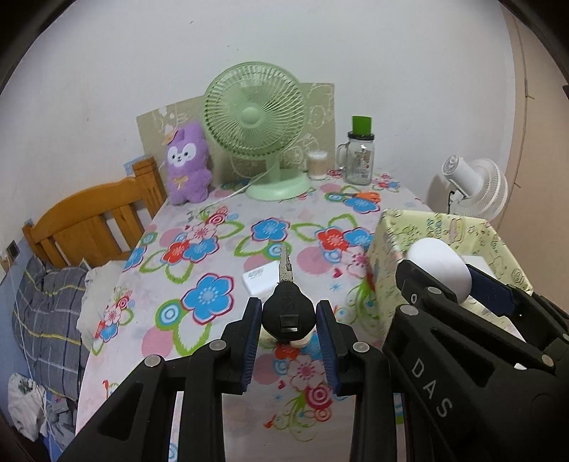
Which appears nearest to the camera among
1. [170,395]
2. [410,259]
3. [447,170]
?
[170,395]

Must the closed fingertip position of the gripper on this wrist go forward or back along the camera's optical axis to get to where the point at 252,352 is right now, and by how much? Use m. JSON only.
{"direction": "back", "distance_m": 0.049}

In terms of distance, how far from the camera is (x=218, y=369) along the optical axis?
65 millimetres

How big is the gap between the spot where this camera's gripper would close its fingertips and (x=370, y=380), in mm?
80

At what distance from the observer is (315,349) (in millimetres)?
232

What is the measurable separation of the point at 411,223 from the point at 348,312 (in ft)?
0.486

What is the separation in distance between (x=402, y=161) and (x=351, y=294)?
634mm

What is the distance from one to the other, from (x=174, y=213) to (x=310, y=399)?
0.531m

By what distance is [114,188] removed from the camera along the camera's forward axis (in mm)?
532

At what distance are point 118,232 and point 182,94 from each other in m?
0.550

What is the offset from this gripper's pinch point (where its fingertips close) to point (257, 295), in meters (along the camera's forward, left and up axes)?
(0.144, 0.038, -0.026)

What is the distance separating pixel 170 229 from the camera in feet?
1.519

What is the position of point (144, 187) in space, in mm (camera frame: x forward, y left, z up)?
(554, 438, 189)

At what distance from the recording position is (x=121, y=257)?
69.7 cm

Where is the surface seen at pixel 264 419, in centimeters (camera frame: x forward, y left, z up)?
(17.1, 2.3, -17.3)

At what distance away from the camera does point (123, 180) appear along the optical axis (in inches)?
20.96

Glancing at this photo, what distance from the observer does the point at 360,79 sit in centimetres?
48.5

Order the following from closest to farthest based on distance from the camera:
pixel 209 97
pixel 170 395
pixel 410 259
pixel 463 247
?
pixel 170 395 → pixel 410 259 → pixel 463 247 → pixel 209 97

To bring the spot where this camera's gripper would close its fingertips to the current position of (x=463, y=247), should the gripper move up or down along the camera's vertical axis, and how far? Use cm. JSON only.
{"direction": "up", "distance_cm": 3.7}

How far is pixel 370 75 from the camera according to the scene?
0.476 metres

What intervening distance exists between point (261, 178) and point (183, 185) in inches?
8.34

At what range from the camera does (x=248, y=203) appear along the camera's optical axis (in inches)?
20.35

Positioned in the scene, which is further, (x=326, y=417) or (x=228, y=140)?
(x=228, y=140)

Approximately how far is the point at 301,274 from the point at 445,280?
0.228m

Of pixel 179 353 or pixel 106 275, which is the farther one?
pixel 106 275

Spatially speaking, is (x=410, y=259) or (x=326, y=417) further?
(x=326, y=417)

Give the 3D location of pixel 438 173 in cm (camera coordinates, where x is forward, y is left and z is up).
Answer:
(71.4, -63.1, 31.4)
